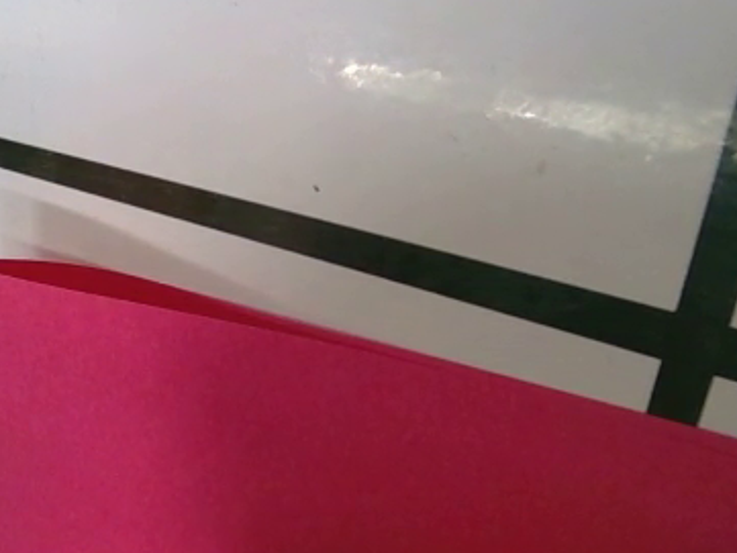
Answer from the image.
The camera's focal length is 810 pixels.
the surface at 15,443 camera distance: 4 inches
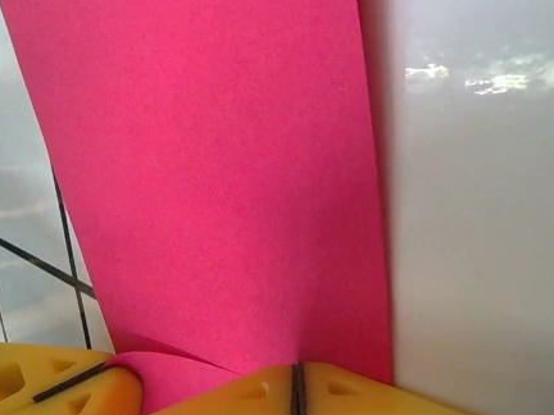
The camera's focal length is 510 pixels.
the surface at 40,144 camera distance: 6 inches
